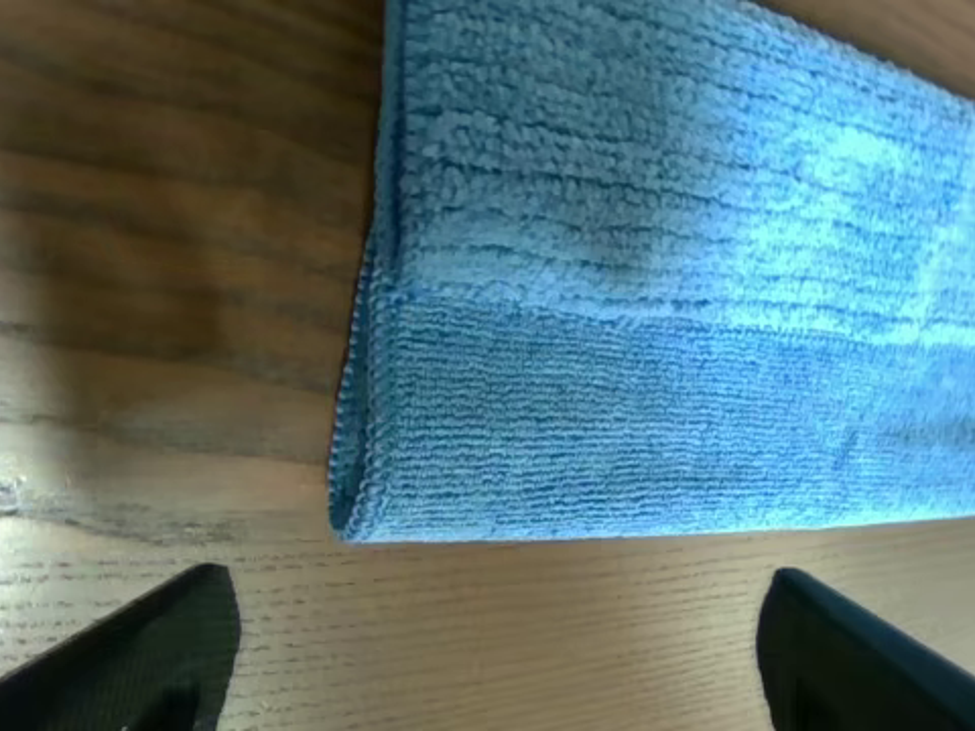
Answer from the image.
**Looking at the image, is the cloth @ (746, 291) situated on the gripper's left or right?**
Right.

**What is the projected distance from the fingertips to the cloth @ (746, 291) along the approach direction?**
~3.4 inches.

